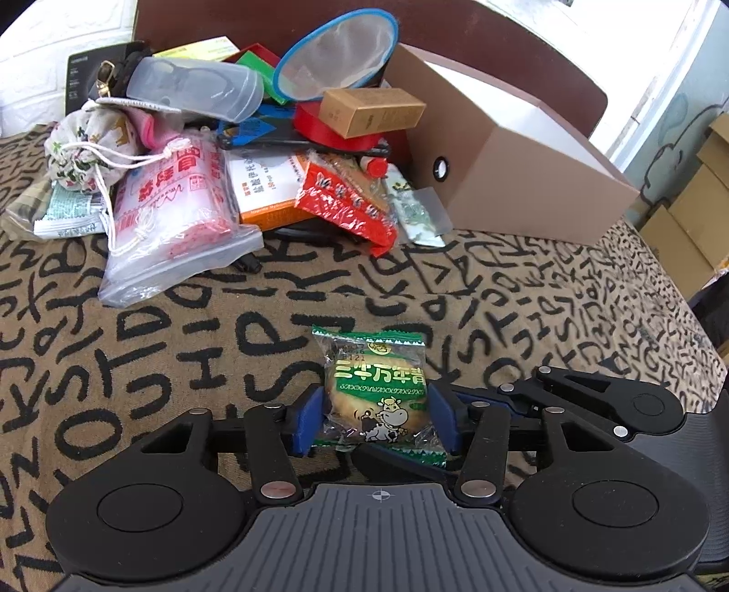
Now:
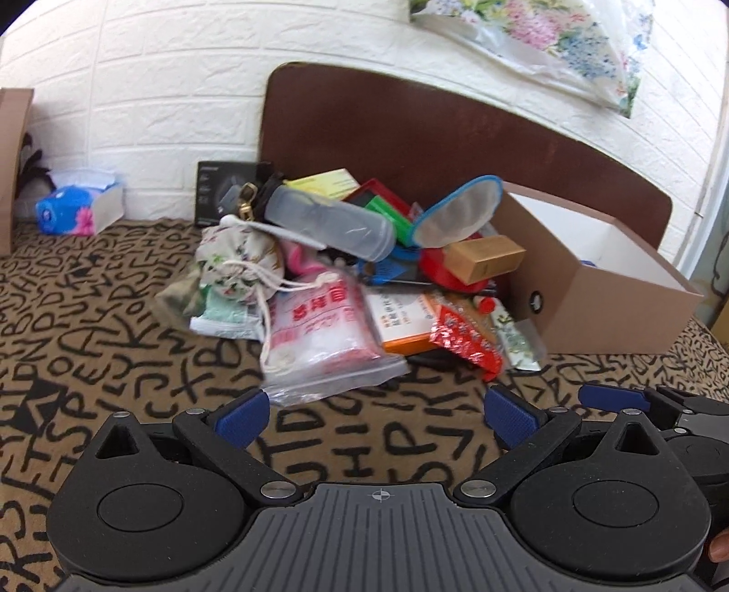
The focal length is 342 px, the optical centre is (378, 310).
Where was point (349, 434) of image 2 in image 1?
[197, 333]
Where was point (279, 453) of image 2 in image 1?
[118, 367]
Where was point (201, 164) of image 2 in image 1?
[71, 58]
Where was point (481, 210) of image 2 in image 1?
[367, 52]
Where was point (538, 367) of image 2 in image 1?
[442, 242]
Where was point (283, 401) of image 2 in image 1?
[123, 301]
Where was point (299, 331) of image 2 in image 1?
[141, 212]
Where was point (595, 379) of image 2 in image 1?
[512, 261]
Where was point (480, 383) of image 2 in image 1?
[367, 259]
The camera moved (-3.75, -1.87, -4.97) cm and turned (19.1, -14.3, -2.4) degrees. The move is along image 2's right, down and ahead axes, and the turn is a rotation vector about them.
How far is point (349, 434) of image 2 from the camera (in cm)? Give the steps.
Same point in image 1: (197, 333)
Lens distortion: too large to triangulate
Estimated depth ≈ 22.5 cm
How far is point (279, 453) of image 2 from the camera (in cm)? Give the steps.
Same point in image 1: (118, 367)
Lens distortion: too large to triangulate
Estimated depth ≈ 20.1 cm
